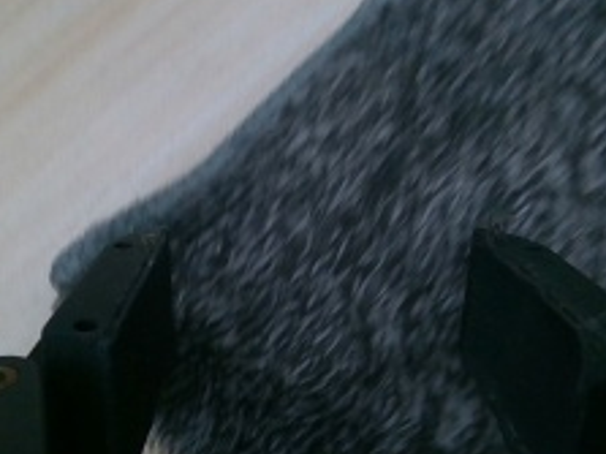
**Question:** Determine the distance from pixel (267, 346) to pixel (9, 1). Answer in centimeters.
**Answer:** 12.0 centimeters

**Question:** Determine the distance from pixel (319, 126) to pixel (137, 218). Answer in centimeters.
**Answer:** 4.8 centimeters

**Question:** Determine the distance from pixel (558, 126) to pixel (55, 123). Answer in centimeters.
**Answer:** 11.4 centimeters

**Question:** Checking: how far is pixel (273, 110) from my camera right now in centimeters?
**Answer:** 14.0 centimeters

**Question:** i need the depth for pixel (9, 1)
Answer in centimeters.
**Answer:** 15.5 centimeters

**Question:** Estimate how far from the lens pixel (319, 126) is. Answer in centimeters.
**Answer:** 12.1 centimeters

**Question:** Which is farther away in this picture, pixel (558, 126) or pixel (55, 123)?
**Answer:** pixel (55, 123)

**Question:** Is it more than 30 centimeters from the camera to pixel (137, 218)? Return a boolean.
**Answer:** false

